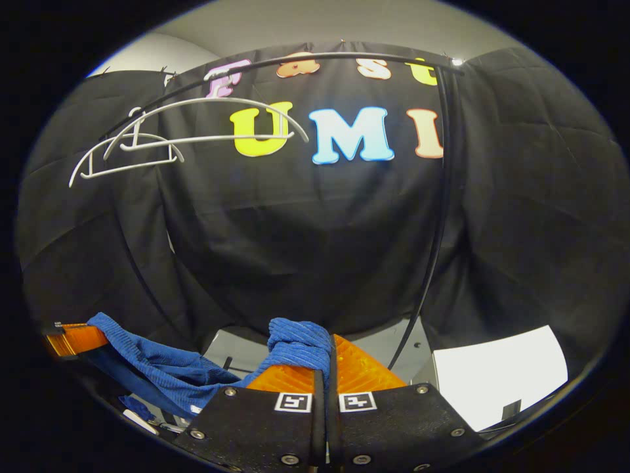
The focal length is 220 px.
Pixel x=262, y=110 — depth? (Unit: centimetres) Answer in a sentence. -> Seen from the camera, pixel x=262, y=110 lies at a depth of 84.9 centimeters.
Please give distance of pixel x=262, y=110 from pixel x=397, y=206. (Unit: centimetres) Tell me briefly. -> Straight-line distance, pixel x=262, y=110 to pixel x=397, y=206: 85.3 centimeters.
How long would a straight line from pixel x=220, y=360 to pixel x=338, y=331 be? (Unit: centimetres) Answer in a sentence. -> From pixel x=220, y=360 to pixel x=338, y=331 it is 67.7 centimeters.
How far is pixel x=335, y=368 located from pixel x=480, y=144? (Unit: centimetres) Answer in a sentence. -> Pixel x=480, y=144 lies at a distance from pixel x=335, y=368 of about 110.1 centimeters.
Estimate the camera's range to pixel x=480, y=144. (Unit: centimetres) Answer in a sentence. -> From where the picture was taken, pixel x=480, y=144 is about 64.9 centimeters away.
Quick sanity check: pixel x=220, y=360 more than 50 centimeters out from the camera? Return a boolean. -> true
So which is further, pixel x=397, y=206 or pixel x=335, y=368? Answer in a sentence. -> Comparing pixel x=397, y=206 with pixel x=335, y=368, the object at greater depth is pixel x=397, y=206.
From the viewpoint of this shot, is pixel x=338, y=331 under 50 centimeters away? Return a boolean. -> false
